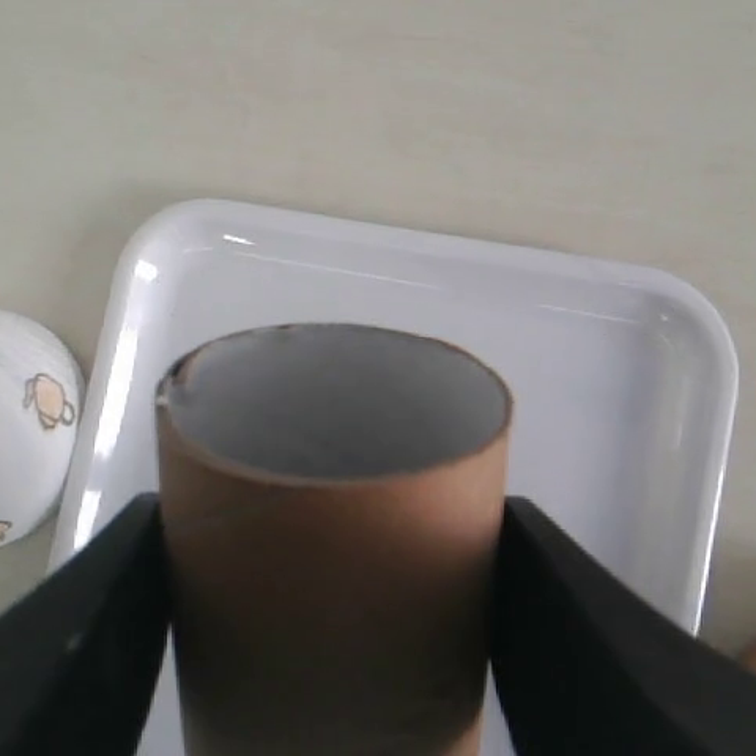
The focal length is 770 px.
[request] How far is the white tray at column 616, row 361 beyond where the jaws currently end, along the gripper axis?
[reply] Approx. 116 mm
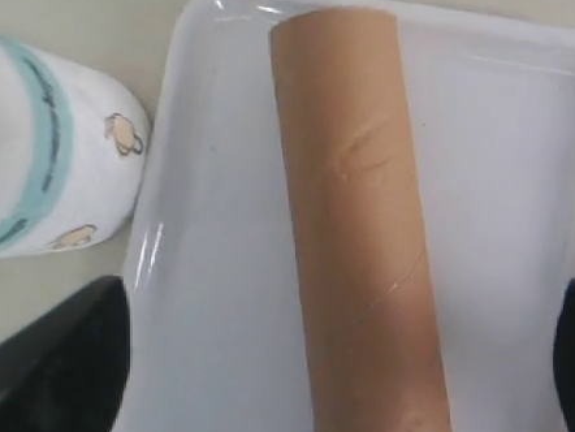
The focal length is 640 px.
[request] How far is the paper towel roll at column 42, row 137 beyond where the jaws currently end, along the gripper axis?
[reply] Approx. 107 mm
